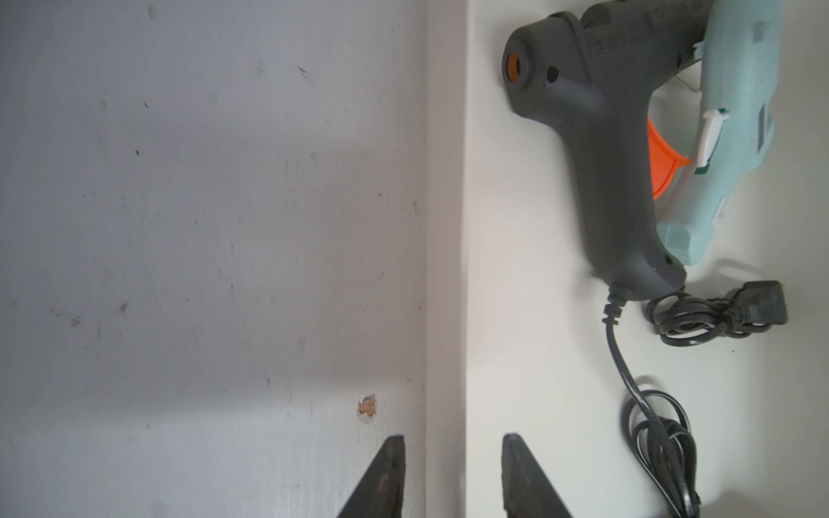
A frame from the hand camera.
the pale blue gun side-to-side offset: 16cm to the right
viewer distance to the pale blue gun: 14cm
